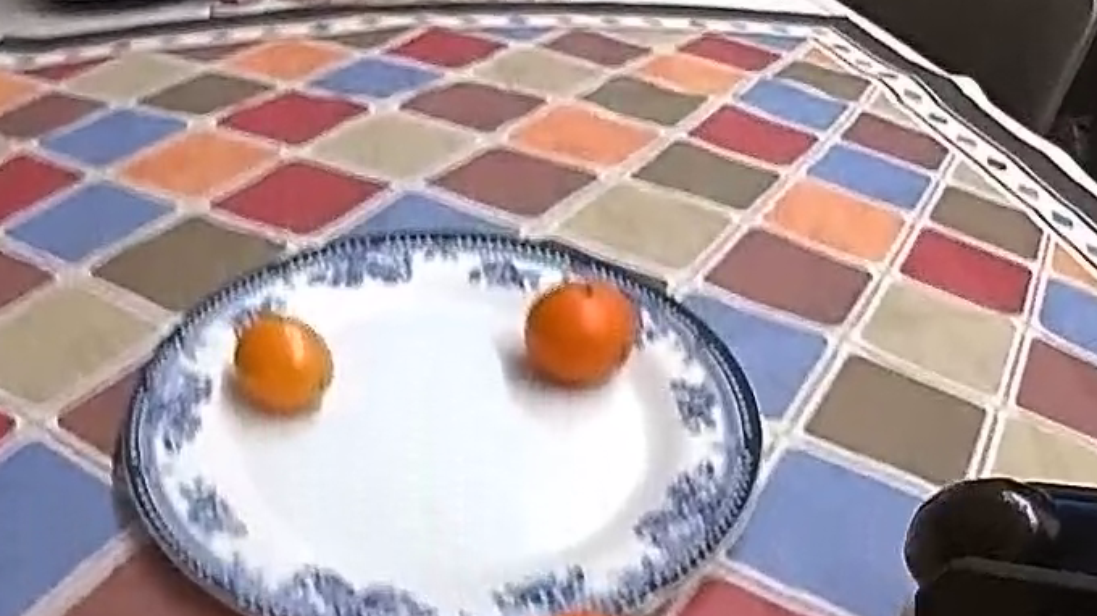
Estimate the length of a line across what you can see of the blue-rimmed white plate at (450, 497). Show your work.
Physical size: about 21.4 cm
Edges: (125, 447), (760, 447)
Size in pixels = 760 - 125 = 635 px
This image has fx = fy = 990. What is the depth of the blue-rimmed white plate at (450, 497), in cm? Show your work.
Depth = focal length * physical size / size in pixels = 990 * 21.4 / 635 = 33.4 cm
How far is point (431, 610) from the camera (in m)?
0.274
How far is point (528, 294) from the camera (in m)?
0.404
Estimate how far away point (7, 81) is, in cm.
59.5
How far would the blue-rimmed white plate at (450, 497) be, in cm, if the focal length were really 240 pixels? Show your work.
Depth = focal length * physical size / size in pixels = 240 * 21.4 / 635 = 8.1 cm
